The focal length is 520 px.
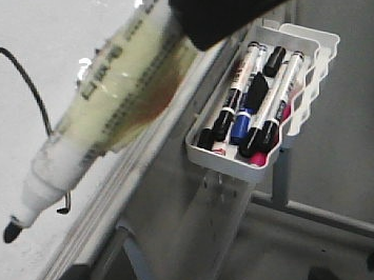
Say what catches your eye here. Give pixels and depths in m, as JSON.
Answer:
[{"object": "wheeled stand leg", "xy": [334, 222], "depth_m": 1.229}, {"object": "marker", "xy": [98, 129], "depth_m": 0.164}, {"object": "white tray", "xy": [320, 54], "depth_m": 0.615}]

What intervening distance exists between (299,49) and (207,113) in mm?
151

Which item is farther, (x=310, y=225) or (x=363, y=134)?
(x=363, y=134)

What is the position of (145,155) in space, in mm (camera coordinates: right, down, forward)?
(-25, 9, 315)

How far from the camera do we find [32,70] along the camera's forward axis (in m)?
0.278

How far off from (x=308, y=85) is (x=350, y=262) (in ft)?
2.484

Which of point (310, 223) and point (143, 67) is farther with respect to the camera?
point (310, 223)

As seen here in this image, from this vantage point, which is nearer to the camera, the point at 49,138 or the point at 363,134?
the point at 49,138

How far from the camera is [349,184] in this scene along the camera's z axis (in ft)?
4.392

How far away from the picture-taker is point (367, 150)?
1.403 metres

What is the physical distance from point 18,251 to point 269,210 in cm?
109.3

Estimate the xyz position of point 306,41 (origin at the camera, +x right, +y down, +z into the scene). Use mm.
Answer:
(140, -114, 606)

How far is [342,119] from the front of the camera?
1.472 meters

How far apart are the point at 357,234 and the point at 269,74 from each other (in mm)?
790

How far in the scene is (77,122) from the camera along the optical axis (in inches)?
6.47

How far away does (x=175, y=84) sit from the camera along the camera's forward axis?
17.1 centimetres

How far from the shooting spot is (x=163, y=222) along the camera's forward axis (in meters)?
0.504

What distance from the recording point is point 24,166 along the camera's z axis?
263mm
